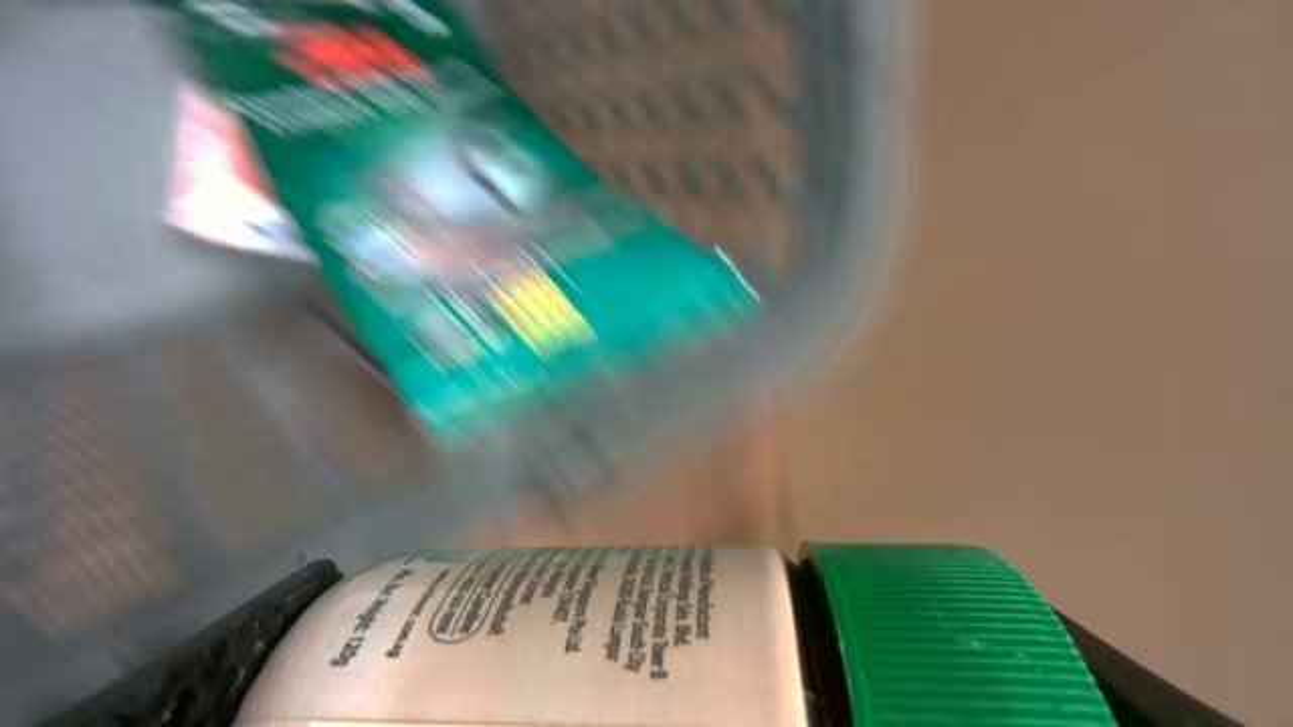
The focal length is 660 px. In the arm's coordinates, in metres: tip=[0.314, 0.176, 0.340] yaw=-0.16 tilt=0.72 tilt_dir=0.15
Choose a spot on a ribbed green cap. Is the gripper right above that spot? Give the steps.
Ribbed green cap: pixel (962, 643)
Going straight down, the gripper lands at: (249, 302)
Error right in the picture ≈ 0.006 m
Error up in the picture ≈ 0.014 m (measured parallel to the ground, though from here the point appears below the landing spot)
Picture right, in the arm's axes = (cos(yaw), sin(yaw)) = (cos(-0.16), sin(-0.16)) = (0.987, -0.159)
Picture up, in the arm's axes = (-sin(yaw), cos(yaw)) = (0.159, 0.987)
Move = error right × picture right + error up × picture up = 0.006 × (0.987, -0.159) + 0.014 × (0.159, 0.987) = (0.008, 0.013) m
New position = tip + move = (0.314, 0.176) + (0.008, 0.013) = (0.322, 0.189) m
Distance to move = √(0.008² + 0.013²) = 0.015 m
Lined up (within 0.02 m)? 0.015 < 0.02, so yes
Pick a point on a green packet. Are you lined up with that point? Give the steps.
Green packet: pixel (467, 243)
Going straight down, the gripper lands at: (249, 302)
Error right in the picture ≈ 0.055 m
Error up in the picture ≈ 0.037 m
Picture right, in the arm's axes = (cos(yaw), sin(yaw)) = (cos(-0.16), sin(-0.16)) = (0.987, -0.159)
Picture up, in the arm's axes = (-sin(yaw), cos(yaw)) = (0.159, 0.987)
Move = error right × picture right + error up × picture up = 0.055 × (0.987, -0.159) + 0.037 × (0.159, 0.987) = (0.060, 0.028) m
New position = tip + move = (0.314, 0.176) + (0.060, 0.028) = (0.374, 0.204) m
Distance to move = √(0.060² + 0.028²) = 0.066 m
Lined up (within 0.02 m)? 0.066 ≥ 0.02, so no
